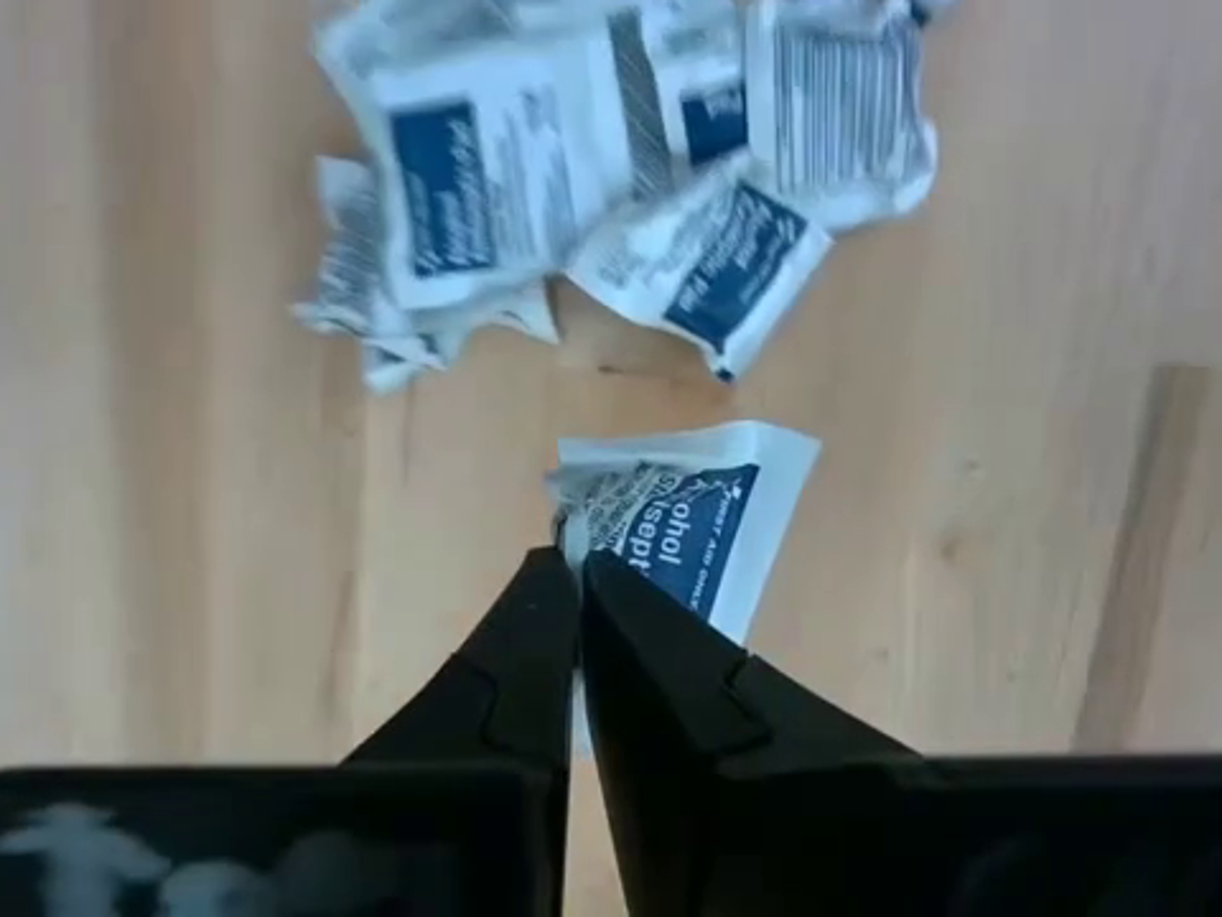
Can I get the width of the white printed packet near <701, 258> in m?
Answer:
approx. 0.041 m
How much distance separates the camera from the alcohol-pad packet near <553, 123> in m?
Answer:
approx. 0.184 m
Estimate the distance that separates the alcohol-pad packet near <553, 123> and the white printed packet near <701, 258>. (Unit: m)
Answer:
approx. 0.044 m
